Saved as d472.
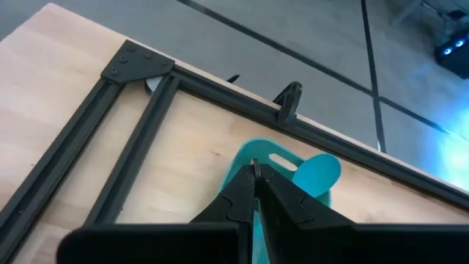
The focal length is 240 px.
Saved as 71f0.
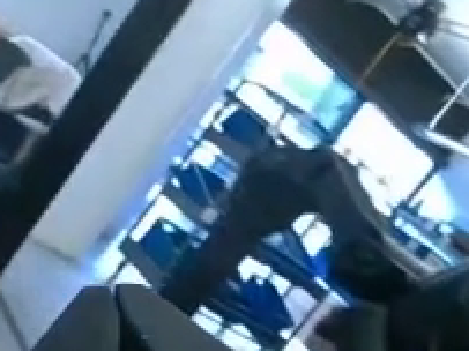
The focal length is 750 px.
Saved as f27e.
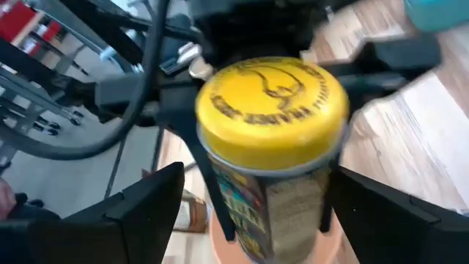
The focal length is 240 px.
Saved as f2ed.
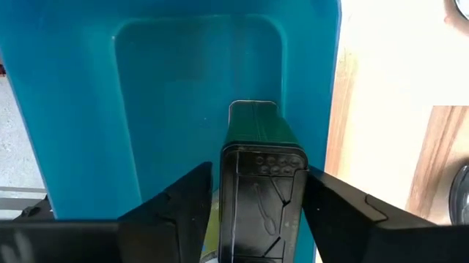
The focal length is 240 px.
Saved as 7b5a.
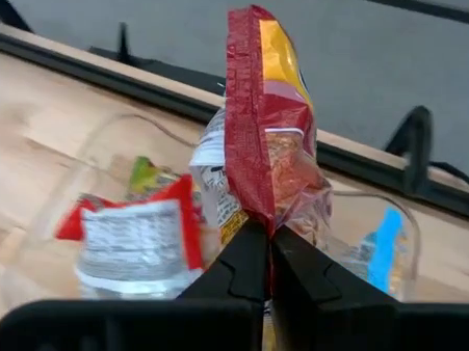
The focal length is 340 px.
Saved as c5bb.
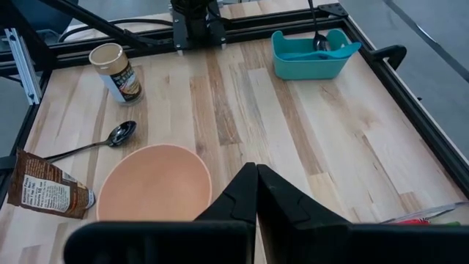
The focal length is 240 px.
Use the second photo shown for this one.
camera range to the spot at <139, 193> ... 472 centimeters
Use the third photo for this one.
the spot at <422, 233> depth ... 6 centimeters
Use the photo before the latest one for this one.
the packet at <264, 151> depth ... 10 centimeters
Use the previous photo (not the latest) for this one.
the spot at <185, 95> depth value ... 40 centimeters
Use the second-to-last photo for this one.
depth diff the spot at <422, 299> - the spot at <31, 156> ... -9 centimeters
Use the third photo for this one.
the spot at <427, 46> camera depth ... 11 centimeters
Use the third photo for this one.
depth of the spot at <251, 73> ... 8 centimeters
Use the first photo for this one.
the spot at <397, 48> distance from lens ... 272 centimeters
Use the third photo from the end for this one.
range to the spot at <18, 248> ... 3 centimeters
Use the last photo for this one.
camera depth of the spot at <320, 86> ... 50 centimeters
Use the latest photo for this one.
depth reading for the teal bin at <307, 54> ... 47 centimeters
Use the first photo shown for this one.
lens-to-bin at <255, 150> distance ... 24 centimeters
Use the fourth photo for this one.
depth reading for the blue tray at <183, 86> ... 16 centimeters
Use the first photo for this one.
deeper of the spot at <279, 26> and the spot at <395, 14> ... The spot at <395, 14>
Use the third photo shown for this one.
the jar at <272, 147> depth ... 6 centimeters
